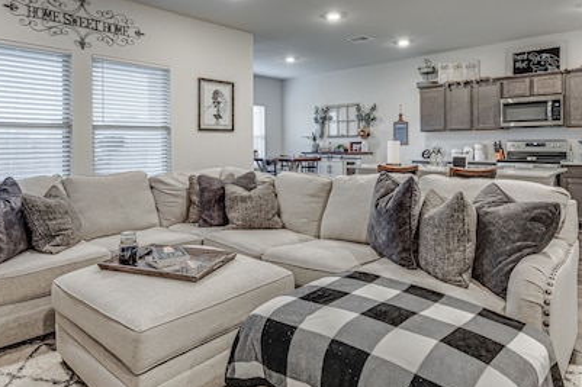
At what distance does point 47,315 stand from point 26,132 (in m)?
2.08

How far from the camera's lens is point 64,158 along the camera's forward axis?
4.09 metres

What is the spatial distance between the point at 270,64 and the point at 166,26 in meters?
3.41

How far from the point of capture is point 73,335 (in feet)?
6.91

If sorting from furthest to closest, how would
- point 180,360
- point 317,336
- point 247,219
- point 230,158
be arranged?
point 230,158 > point 247,219 > point 180,360 > point 317,336

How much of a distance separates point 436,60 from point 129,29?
507 centimetres

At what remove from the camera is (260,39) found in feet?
20.1

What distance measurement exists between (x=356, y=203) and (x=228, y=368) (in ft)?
5.47

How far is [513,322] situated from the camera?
159cm

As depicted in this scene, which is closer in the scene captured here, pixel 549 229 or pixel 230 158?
pixel 549 229

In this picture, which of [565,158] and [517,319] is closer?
[517,319]

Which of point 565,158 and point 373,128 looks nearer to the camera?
point 565,158

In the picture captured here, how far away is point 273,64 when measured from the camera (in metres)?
7.94

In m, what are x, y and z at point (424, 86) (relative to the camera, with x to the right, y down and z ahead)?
(2.25, -1.82, 7.05)

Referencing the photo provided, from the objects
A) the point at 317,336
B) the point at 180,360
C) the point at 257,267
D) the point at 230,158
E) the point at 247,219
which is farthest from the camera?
the point at 230,158

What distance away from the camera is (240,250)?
3040 millimetres

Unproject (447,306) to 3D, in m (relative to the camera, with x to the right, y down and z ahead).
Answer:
(0.62, 0.45, 1.70)

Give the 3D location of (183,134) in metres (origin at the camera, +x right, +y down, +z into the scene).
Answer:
(-1.30, -0.72, 4.98)

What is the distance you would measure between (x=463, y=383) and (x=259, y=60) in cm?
707

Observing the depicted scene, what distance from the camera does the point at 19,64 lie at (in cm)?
376

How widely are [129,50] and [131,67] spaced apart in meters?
0.19

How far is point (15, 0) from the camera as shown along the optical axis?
3.64m

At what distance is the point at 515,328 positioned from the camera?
1.54 metres
